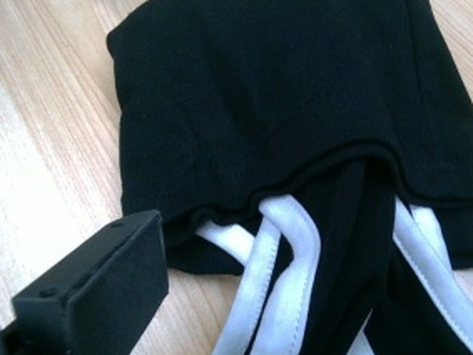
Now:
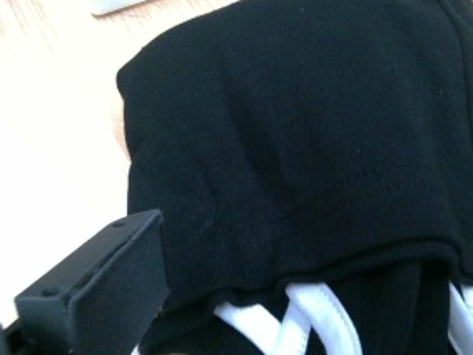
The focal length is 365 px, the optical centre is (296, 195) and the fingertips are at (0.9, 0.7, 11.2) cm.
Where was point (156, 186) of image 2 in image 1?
[145, 130]
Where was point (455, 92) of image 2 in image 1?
[403, 48]
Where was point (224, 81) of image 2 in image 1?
[202, 38]
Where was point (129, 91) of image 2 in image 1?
[118, 51]
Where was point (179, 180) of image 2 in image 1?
[165, 123]
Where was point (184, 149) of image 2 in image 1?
[169, 97]
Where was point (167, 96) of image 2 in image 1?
[153, 52]
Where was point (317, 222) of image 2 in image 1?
[282, 144]
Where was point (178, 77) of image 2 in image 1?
[161, 36]
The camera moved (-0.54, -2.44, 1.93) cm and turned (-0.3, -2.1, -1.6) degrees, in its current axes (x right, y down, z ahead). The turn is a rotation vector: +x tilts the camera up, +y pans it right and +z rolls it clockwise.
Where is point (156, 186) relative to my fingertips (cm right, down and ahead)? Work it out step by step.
Match in image 1: (145, 130)
Lens distortion: small
Corrected for the turn = (145, 130) rotated by (0.3, 2.1, 1.6) degrees = (162, 125)
Disparity in y = 125 - 186 = -61 px
Pixels from centre = 125 - 195 = -70 px
Depth = (focal length * move down - pixels from centre * move ahead) / disparity = (365 * (-2.44) - (-70) * 1.93) / (-61) = (-890.6 - (-135.1)) / (-61) = -755.5 / (-61) = 12.4 cm
Right of the camera = (x - centre x) * depth / focal length = (156 - 296) * 12.4 / 365 = -4.8 cm
Down from the camera = (y - centre y) * depth / focal length = (186 - 195) * 12.4 / 365 = -0.3 cm
From the fingertips = (right, down, depth) - fingertips = (-4.8, -0.3, 12.4) - (0.9, 0.7, 11.2) = (-5.7, -1.0, 1.2) cm
Would closing now pinch that exact spot? no
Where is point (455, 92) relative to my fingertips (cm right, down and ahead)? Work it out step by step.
Match in image 1: (403, 48)
Lens distortion: small
Corrected for the turn = (403, 48) rotated by (0.3, 2.1, 1.6) degrees = (422, 47)
Disparity in y = 47 - 92 = -45 px
Pixels from centre = 47 - 195 = -148 px
Depth = (focal length * move down - pixels from centre * move ahead) / disparity = (365 * (-2.44) - (-148) * 1.93) / (-45) = (-890.6 - (-285.64)) / (-45) = -604.96 / (-45) = 13.4 cm
Right of the camera = (x - centre x) * depth / focal length = (455 - 296) * 13.4 / 365 = 5.8 cm
Down from the camera = (y - centre y) * depth / focal length = (92 - 195) * 13.4 / 365 = -3.8 cm
From the fingertips = (right, down, depth) - fingertips = (5.8, -3.8, 13.4) - (0.9, 0.7, 11.2) = (4.9, -4.5, 2.2) cm
Would closing now pinch that exact spot? no
